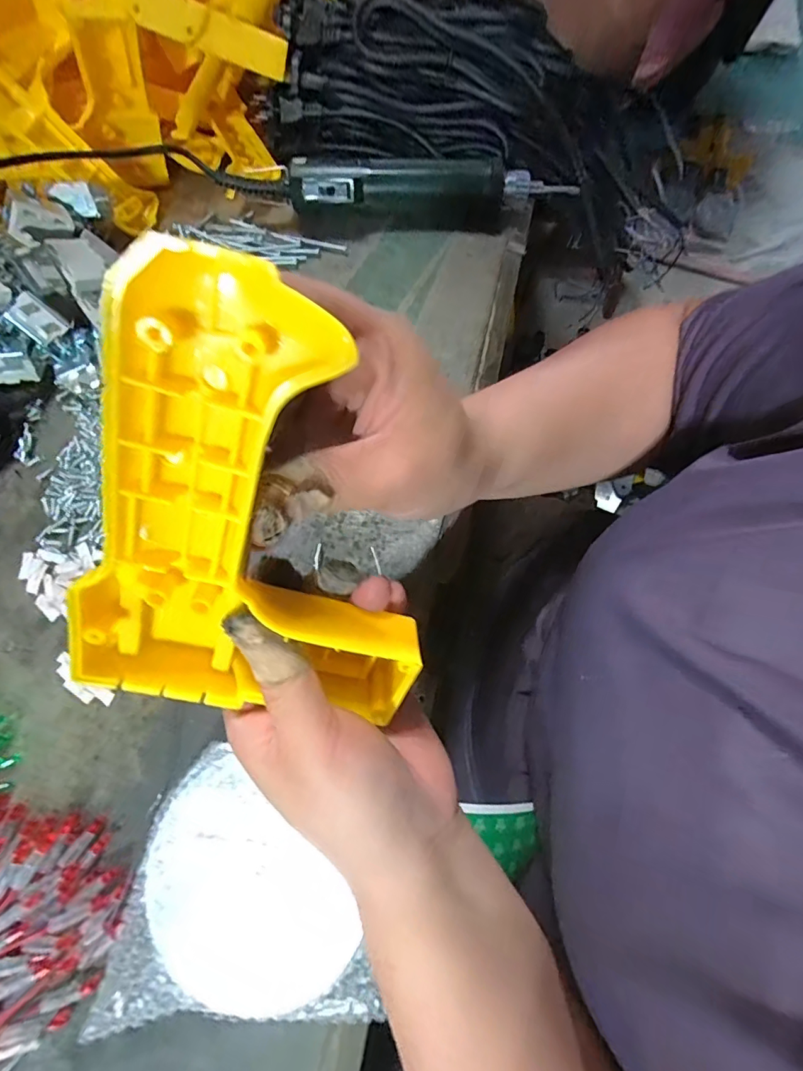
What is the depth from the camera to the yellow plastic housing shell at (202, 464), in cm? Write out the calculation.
Edges: (237, 252), (237, 711)
True size parallel to the image plane ≈ 14.4 cm
Size in pixels = 711 - 252 = 459 px
Focal length ≈ 450 px
Depth = focal length × true size / size in pixels = 450 × 14.4 / 459 = 14.1 cm
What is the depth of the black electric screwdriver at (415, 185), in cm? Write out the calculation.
Edges: (286, 185), (575, 185)
True size parallel to the image plane ≈ 25.2 cm
Size in pixels = 575 - 286 = 289 px
Depth = focal length × true size / size in pixels = 450 × 25.2 / 289 = 39.2 cm
